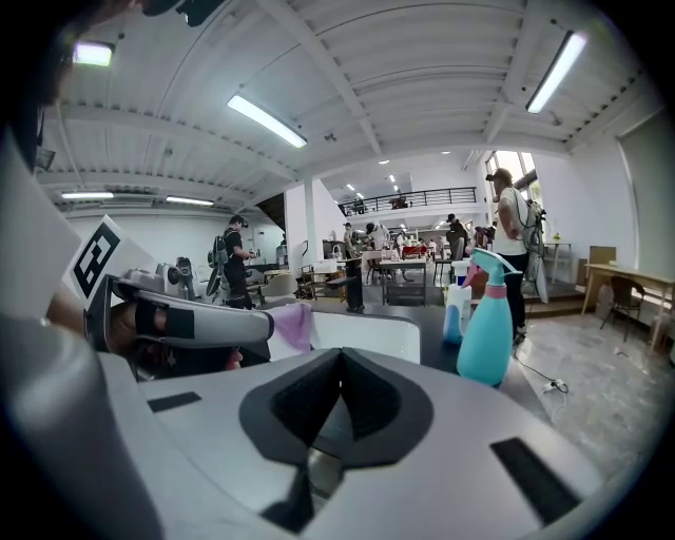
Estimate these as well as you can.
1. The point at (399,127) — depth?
1.90 m.
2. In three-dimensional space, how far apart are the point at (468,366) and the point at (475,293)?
2.49 m.
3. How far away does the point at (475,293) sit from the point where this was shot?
1.91 m.
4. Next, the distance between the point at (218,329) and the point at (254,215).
6.08 m.
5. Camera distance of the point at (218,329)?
0.10 m.
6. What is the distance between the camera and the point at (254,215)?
5.06 m.
